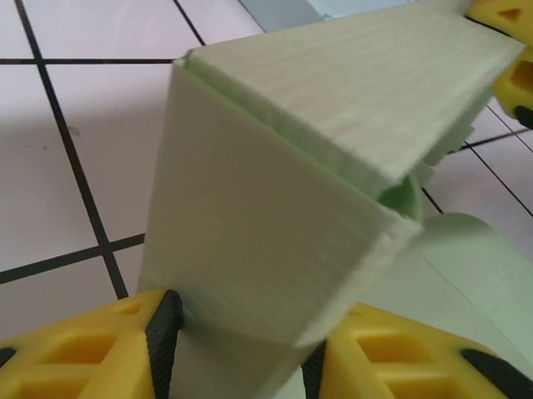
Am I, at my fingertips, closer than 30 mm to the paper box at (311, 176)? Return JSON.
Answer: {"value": false}
